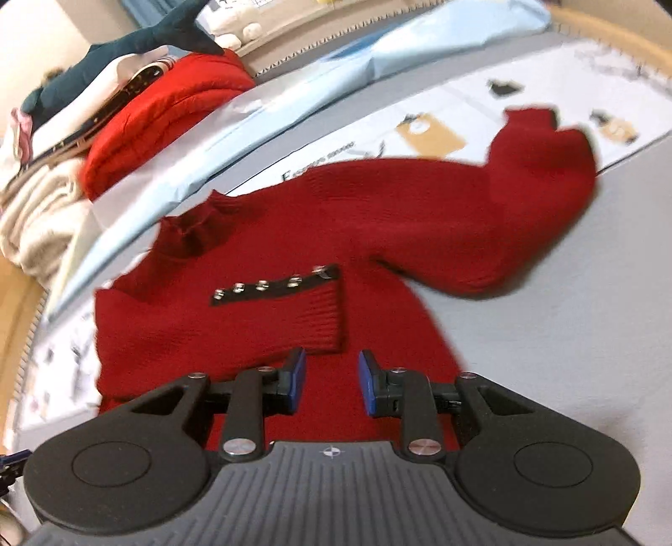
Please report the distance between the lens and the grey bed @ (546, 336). 198 millimeters
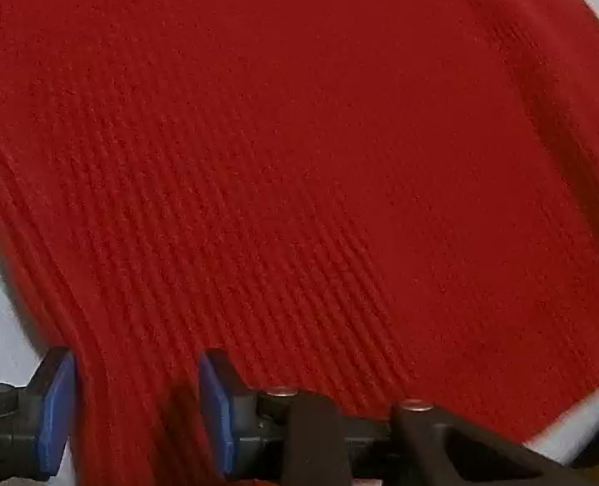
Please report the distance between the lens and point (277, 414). 108 millimeters
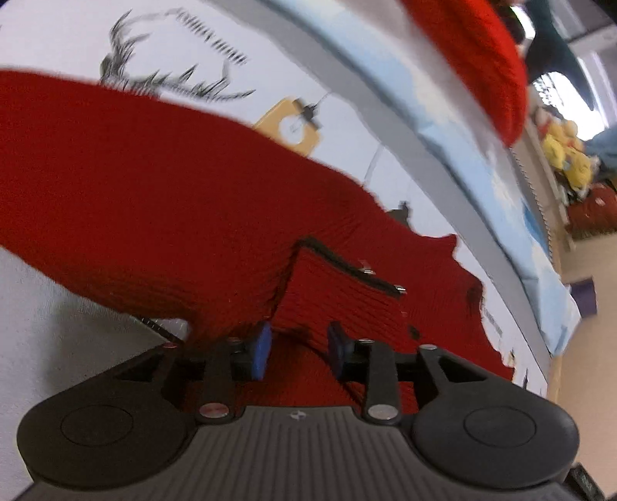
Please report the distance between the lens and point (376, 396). 66 millimeters
